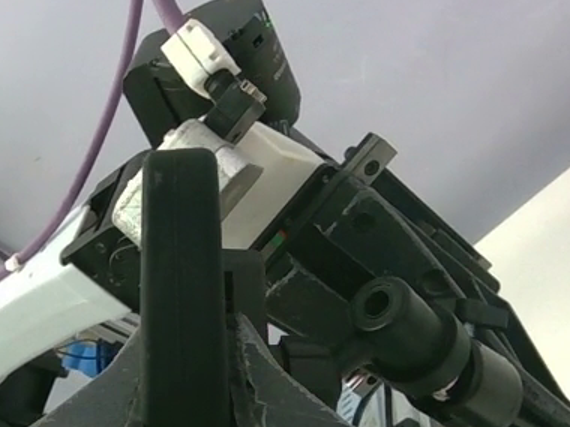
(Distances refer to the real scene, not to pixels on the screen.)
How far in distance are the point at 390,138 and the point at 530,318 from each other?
229 millimetres

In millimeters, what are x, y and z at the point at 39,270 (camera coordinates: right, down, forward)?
(-144, 33, 365)

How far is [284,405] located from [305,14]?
1.892 feet

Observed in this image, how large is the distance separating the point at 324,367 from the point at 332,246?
46mm

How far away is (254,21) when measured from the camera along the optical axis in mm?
270

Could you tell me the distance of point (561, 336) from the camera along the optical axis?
0.56 m

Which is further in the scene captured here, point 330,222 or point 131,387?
point 330,222

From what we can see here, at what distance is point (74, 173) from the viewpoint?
0.72m

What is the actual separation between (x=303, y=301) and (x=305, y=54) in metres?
0.46

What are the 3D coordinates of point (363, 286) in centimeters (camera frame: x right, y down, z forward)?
(2.6, 2.6, 23.0)

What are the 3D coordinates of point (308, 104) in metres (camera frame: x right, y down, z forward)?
(0.021, -0.111, 0.682)

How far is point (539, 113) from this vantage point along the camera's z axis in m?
0.69

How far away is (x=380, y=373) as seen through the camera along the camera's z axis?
0.23 metres

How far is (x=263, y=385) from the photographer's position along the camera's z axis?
0.10 m

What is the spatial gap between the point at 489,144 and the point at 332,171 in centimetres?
50.6

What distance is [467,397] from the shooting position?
8.83 inches

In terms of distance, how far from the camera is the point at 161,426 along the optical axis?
81 mm

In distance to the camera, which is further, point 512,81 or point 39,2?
point 512,81

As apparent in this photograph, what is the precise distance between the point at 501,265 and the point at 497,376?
45.9cm

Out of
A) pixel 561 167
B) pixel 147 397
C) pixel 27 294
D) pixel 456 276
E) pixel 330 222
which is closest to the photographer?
pixel 147 397

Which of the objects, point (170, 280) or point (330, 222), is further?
point (330, 222)

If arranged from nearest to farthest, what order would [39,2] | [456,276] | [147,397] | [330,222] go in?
[147,397] < [330,222] < [456,276] < [39,2]

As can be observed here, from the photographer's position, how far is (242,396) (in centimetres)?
9.5
